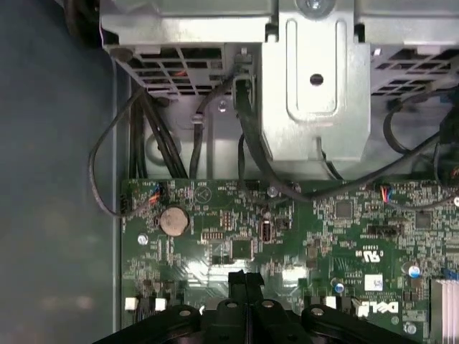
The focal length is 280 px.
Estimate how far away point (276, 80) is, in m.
0.13
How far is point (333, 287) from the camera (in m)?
0.21
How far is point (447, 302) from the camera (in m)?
0.20
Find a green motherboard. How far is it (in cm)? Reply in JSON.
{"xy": [345, 245], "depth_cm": 20.9}
